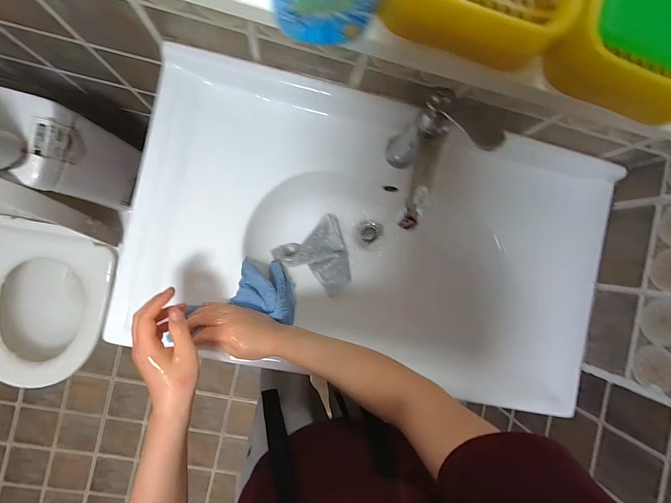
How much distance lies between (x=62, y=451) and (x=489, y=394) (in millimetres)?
1594

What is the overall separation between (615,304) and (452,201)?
32.6 cm

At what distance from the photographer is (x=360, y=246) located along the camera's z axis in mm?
683

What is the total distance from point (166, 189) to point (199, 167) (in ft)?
0.198

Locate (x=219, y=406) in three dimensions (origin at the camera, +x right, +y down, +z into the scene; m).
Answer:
(-0.478, 0.642, 1.287)

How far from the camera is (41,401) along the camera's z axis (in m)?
1.204

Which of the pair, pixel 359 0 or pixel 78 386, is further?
pixel 78 386

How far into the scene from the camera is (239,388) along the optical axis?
51.73 inches

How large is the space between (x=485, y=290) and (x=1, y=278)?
1.186m

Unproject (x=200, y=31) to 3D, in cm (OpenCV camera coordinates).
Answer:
(-19.4, -31.5, 44.6)

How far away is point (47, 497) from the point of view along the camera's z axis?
3.978 ft

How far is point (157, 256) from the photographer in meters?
0.490

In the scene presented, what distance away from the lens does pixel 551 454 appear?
0.762 feet

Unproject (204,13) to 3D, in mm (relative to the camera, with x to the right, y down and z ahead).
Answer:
(-171, -311, 408)

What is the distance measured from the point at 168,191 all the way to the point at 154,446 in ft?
1.141

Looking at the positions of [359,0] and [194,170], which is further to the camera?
[194,170]

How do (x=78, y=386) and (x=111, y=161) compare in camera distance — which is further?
(x=78, y=386)

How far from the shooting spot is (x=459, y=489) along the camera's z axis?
0.260 m

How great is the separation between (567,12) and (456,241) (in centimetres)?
51.1

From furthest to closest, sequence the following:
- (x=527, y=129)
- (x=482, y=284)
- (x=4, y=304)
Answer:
(x=4, y=304), (x=482, y=284), (x=527, y=129)

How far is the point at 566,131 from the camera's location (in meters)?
0.627

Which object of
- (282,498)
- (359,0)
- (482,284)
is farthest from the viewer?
(482,284)

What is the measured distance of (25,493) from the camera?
1.210 m
